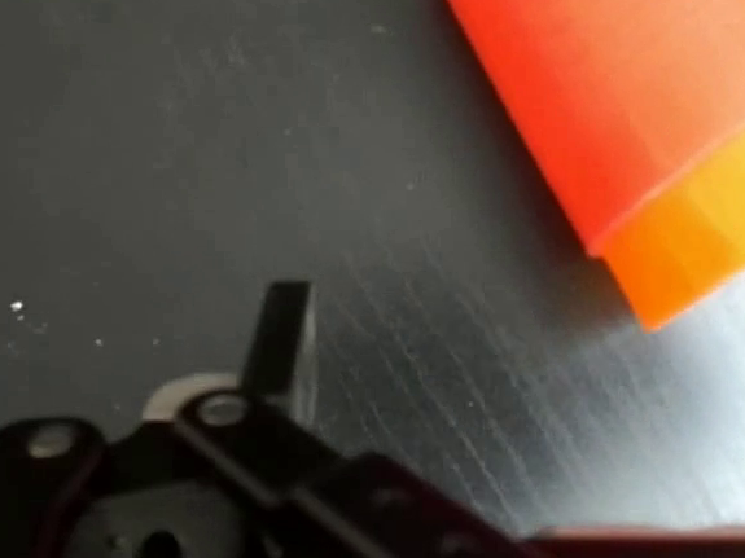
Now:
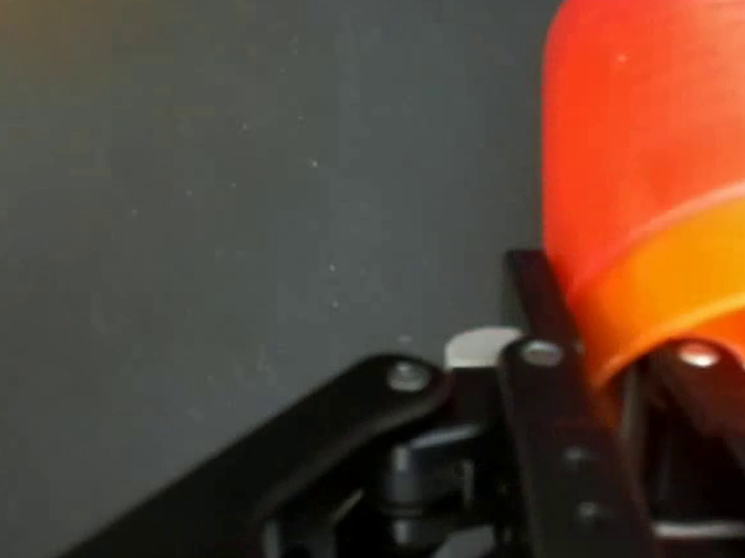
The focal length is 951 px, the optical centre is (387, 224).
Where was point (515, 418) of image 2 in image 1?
on the gripper
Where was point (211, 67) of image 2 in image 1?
out of view
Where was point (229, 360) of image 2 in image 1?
[203, 54]
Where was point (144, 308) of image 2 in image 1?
[106, 3]
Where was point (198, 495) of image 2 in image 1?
on the gripper
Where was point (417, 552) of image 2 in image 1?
on the gripper
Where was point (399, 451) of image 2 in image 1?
on the gripper
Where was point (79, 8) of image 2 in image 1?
out of view
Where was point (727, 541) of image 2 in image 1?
on the gripper
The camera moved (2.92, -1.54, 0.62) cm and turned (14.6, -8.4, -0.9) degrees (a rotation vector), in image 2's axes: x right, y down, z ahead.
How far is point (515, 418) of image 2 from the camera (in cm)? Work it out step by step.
In image 1: it moves with the camera, so can't triangulate
Depth ~ 10.7 cm
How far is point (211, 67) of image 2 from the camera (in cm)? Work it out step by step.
In image 1: out of view, so can't triangulate
Depth ~ 26.8 cm
